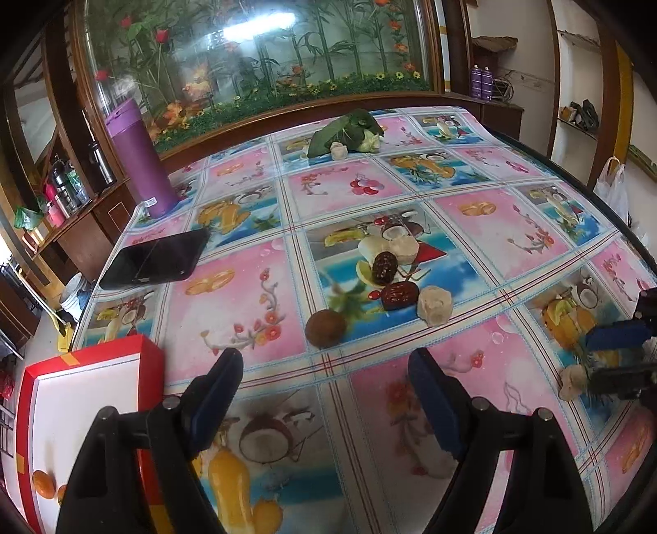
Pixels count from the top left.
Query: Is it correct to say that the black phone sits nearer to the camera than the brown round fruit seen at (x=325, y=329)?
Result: no
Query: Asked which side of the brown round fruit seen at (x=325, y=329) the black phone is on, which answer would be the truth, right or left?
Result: left
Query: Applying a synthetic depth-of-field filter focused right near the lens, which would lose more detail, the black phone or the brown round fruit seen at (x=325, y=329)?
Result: the black phone
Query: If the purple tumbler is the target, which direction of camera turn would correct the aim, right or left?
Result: left
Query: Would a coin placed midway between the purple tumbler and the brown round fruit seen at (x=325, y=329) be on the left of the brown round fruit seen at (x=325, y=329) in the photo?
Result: yes
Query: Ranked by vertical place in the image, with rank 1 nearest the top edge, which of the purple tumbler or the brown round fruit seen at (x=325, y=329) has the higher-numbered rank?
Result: the brown round fruit
